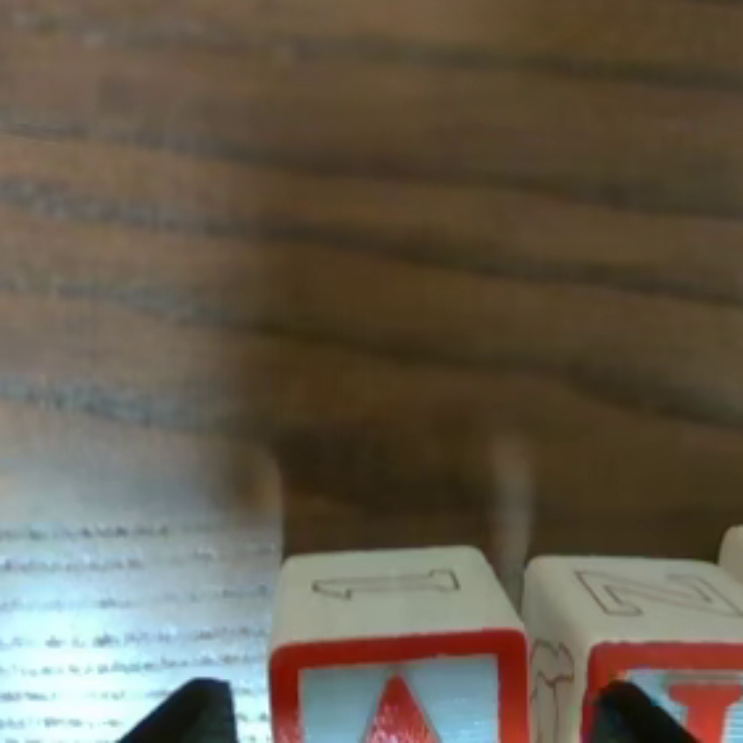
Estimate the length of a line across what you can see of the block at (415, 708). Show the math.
Actual size ≈ 2.7 cm
Endpoints: (271, 716), (526, 703)
Size in the image = √((526 - 271)² + (716 - 703)²) = 255 px
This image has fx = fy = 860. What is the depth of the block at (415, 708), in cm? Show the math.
Distance from the camera = focal length × actual size / size in the image = 860 × 2.7 / 255 = 9.1 cm
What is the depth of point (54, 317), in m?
0.115
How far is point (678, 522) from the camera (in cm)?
12.8
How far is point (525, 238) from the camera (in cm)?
11.9
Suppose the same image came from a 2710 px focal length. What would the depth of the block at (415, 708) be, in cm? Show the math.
Distance from the camera = focal length × actual size / size in the image = 2710 × 2.7 / 255 = 28.7 cm
